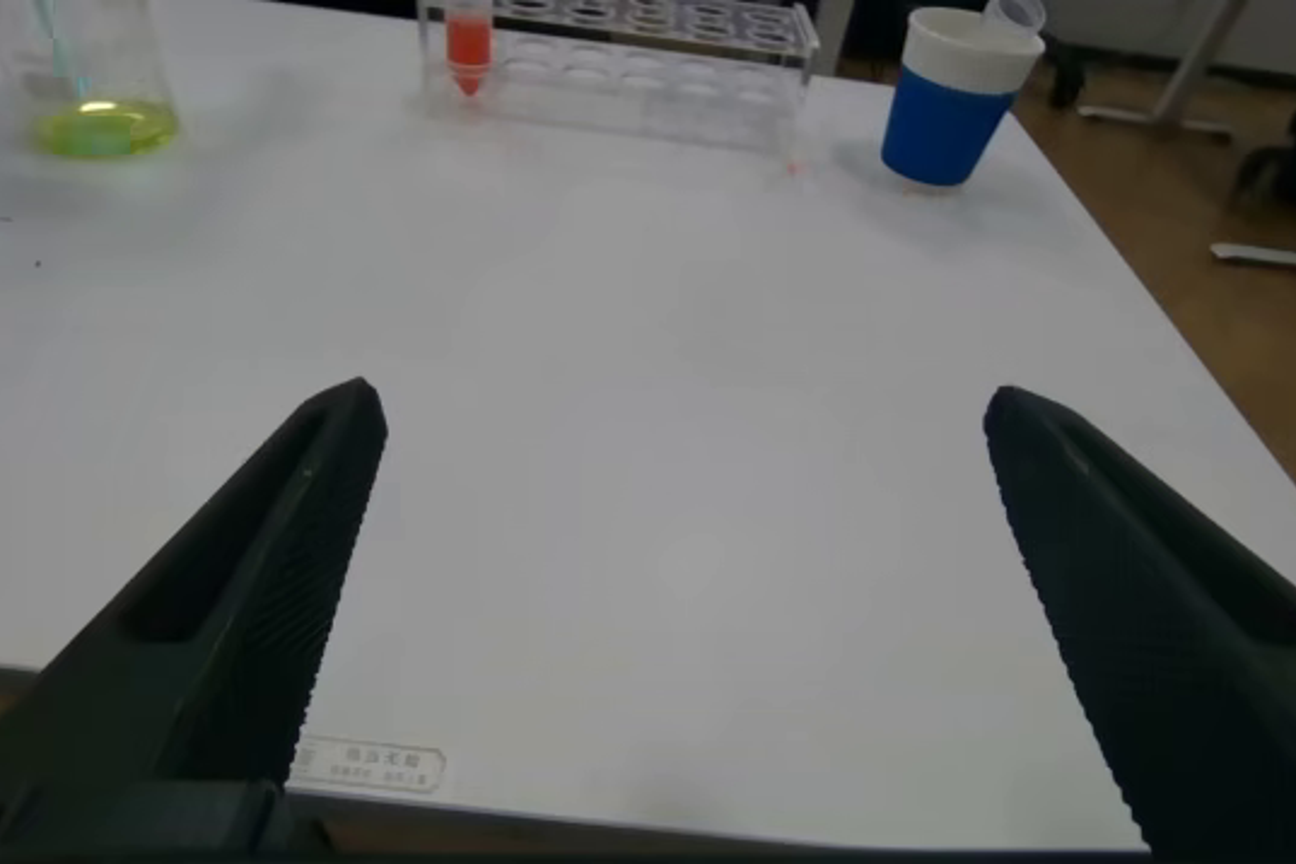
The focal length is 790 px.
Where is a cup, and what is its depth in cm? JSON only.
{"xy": [966, 61], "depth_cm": 43.7}
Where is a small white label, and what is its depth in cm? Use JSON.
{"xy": [334, 761], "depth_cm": 21.4}
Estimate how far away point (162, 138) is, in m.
0.44
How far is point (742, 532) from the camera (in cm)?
28.8
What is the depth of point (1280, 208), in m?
2.36
